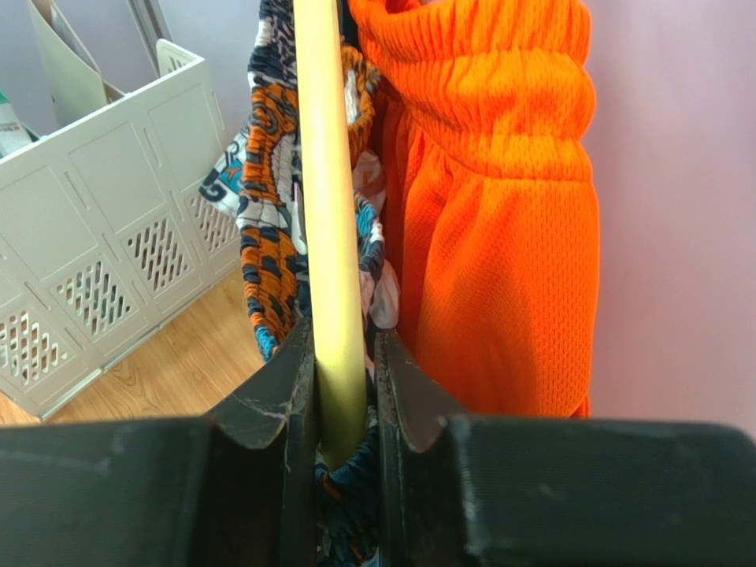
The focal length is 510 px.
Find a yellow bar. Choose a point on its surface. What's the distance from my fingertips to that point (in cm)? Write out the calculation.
Where the fingertips would meet: at (352, 340), depth ≈ 14.9 cm
Yellow bar: at (331, 227), depth ≈ 11.0 cm
Forward = object depth - fingertip depth = 11.0 - 14.9 = -3.9 cm
Right of the fingertips ≈ -0.4 cm
Down from the fingertips ≈ -2.9 cm
Total distance = √(forward² + right² + down²) = √((-3.9)² + (-0.4)² + (-2.9)²) = 4.9 cm
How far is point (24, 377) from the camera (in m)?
0.519
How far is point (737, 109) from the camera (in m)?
0.254
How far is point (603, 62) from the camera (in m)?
0.292
